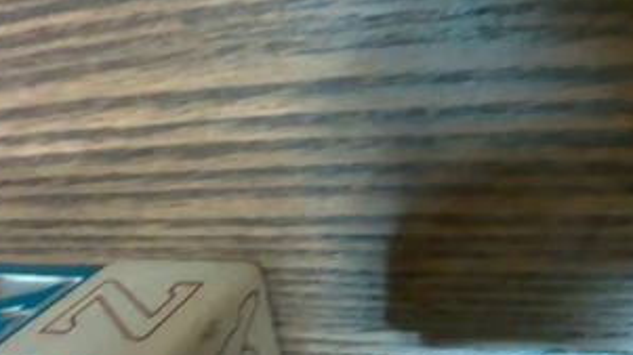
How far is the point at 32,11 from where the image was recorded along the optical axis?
11.1 centimetres

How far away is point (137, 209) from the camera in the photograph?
0.117 m

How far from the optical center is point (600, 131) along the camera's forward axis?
0.277 ft

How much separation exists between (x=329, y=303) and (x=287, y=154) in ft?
0.083

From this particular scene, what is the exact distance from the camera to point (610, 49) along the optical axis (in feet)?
0.263

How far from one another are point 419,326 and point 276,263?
0.025 m

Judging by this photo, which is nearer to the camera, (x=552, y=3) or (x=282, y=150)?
(x=552, y=3)

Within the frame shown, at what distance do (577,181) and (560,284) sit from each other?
16mm

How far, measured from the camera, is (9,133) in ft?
0.400

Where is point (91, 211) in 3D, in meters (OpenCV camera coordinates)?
(-0.039, 0.006, 0.121)

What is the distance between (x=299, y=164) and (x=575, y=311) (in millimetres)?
45

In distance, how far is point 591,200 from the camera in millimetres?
88

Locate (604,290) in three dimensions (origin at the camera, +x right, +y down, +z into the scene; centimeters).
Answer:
(4.0, 1.6, 9.2)

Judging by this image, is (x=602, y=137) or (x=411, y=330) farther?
(x=411, y=330)

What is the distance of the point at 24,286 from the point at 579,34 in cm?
10.0

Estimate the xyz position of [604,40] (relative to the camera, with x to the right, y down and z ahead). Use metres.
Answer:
(0.035, -0.017, 0.080)

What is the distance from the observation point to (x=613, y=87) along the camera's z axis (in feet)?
0.268

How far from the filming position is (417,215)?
0.098 m

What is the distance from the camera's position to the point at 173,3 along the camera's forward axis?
0.330 feet
